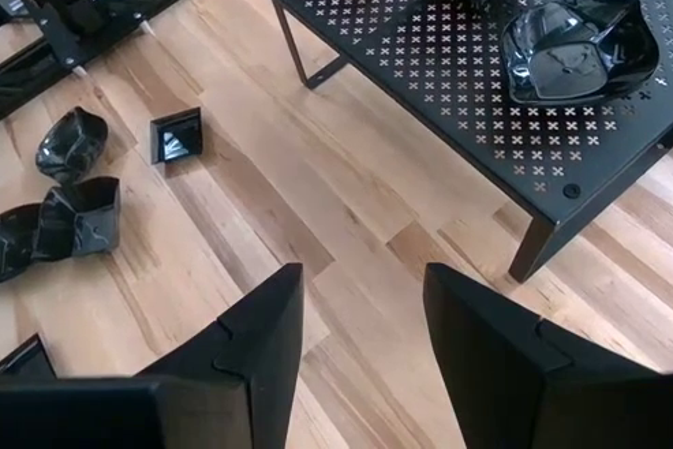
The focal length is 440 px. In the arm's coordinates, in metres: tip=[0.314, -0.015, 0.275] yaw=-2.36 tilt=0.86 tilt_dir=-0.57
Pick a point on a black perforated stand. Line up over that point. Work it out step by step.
Black perforated stand: at (563, 156)
Where the gripper would land: (428, 382)
Gap right in the picture ≈ 0.101 m
Gap up in the picture ≈ 0.119 m
Picture right, in the arm's axes = (cos(yaw), sin(yaw)) = (cos(-2.36), sin(-2.36)) = (-0.710, -0.704)
Picture up, in the arm's axes = (-sin(yaw), cos(yaw)) = (0.704, -0.710)
Move = gap right × picture right + gap up × picture up = 0.101 × (-0.710, -0.704) + 0.119 × (0.704, -0.710) = (0.012, -0.156) m
Target = tip + move = (0.314, -0.015) + (0.012, -0.156) = (0.326, -0.171) m
Distance to move = √(0.012² + (-0.156)²) = 0.156 m
Lined up before moving (within 0.02 m)? 0.156 ≥ 0.02, so no
